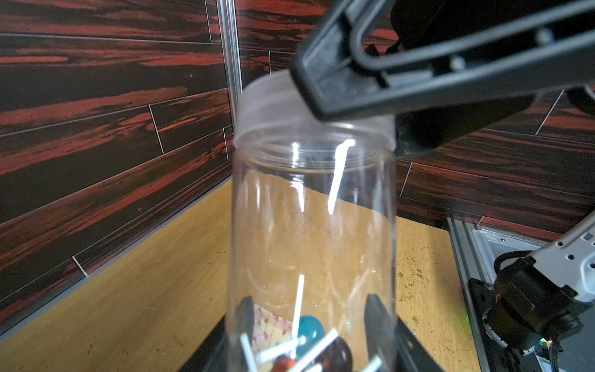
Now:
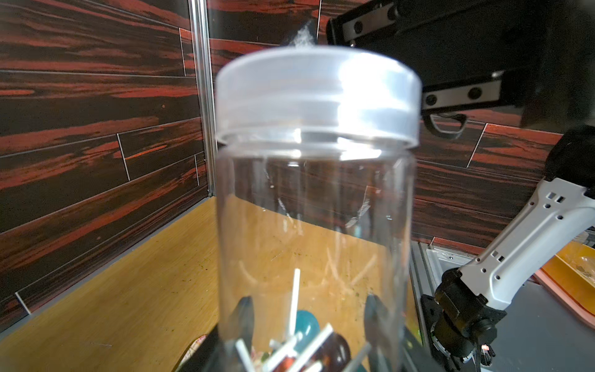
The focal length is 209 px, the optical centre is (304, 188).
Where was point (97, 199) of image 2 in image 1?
[135, 171]
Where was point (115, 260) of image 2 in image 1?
[155, 230]
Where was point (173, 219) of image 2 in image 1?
[205, 193]
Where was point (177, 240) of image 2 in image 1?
[210, 213]
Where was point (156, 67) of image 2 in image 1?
[182, 31]
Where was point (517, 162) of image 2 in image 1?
out of view
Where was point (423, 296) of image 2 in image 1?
[471, 280]
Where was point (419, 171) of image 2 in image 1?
[472, 141]
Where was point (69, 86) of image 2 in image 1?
[100, 52]
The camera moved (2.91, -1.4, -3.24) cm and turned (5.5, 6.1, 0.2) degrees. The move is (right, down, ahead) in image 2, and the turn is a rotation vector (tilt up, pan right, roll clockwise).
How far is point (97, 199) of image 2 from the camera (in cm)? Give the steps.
In image 1: (135, 171)
Lens distortion: small
Without the rotation = (135, 171) rotated by (-5.5, -6.1, -0.2) degrees = (95, 191)
Parallax in y = 191 - 199 = -8 px, too small to triangulate
Depth: about 45.2 cm
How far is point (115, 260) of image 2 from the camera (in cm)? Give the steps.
In image 1: (155, 230)
Lens distortion: small
Without the rotation = (155, 230) rotated by (-5.5, -6.1, -0.2) degrees = (114, 257)
Parallax in y = 257 - 260 = -3 px, too small to triangulate
Depth: about 49.1 cm
